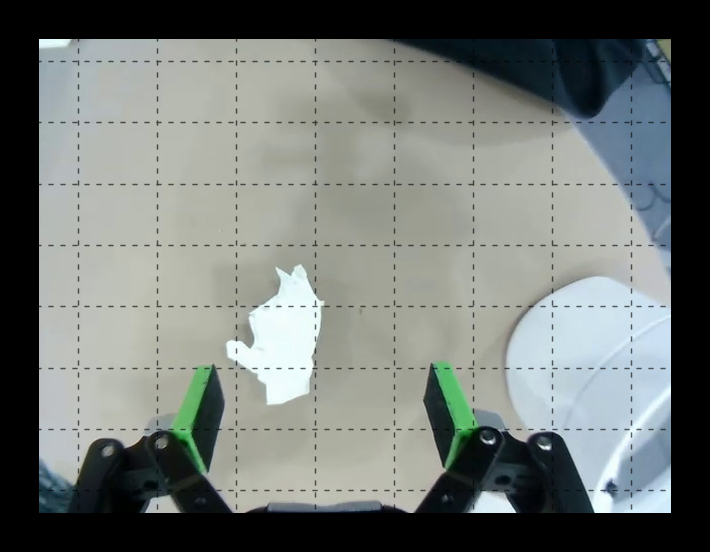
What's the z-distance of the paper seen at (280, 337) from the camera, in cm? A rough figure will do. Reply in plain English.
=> By my estimate, the paper seen at (280, 337) is 25 centimeters from the camera.
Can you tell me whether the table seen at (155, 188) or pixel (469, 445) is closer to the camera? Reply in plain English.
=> Checking the table seen at (155, 188) against pixel (469, 445), the one with less depth is pixel (469, 445).
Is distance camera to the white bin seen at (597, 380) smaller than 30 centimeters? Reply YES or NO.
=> YES
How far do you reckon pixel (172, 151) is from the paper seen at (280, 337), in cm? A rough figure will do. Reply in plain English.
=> The Euclidean distance from pixel (172, 151) to the paper seen at (280, 337) measures 15 centimeters.
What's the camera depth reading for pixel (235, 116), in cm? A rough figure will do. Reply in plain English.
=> The distance between the lens and pixel (235, 116) is 20 centimeters.
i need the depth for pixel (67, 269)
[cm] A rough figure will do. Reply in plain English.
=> The camera sees pixel (67, 269) at a depth of 22 centimeters.
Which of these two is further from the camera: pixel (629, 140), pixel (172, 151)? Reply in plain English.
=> Between pixel (629, 140) and pixel (172, 151), the object deeper in the scene is pixel (629, 140).
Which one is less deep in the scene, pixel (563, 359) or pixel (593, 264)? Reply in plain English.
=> In the depth comparison of pixel (563, 359) and pixel (593, 264), the closer one is pixel (563, 359).
